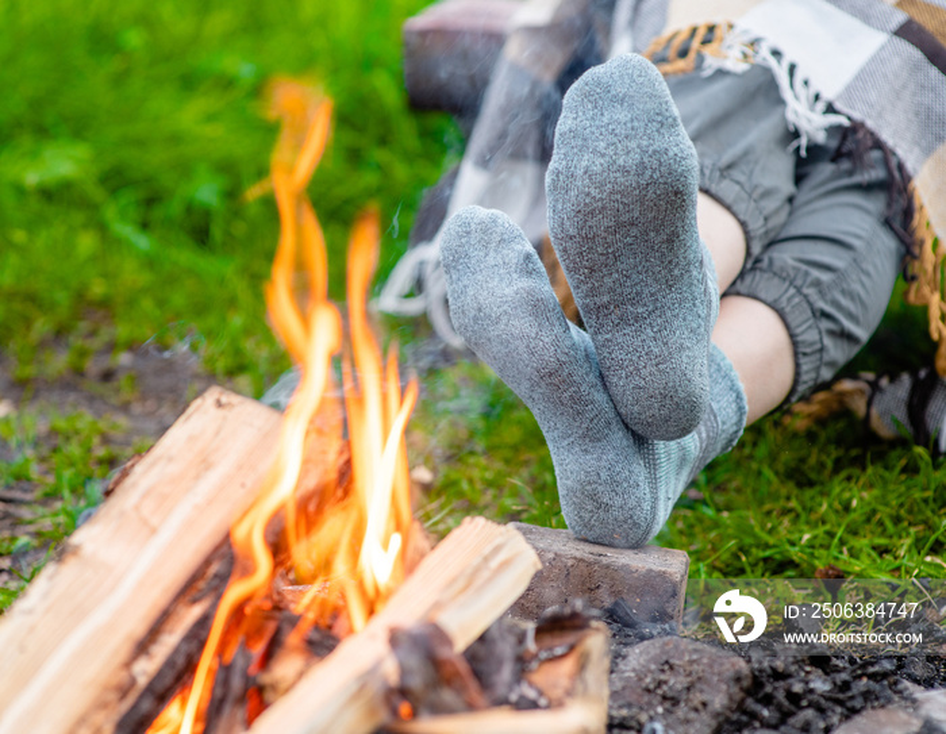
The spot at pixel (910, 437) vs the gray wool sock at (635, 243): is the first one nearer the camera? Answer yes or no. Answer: No.
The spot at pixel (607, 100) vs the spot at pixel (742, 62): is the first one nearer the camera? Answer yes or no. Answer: Yes.
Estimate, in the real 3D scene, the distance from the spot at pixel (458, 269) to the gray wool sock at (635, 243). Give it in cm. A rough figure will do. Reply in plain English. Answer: Estimated: 12 cm.
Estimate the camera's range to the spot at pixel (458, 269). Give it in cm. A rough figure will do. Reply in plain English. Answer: Looks like 91 cm.
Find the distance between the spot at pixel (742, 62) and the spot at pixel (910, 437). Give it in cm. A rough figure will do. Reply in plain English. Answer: About 37 cm apart.
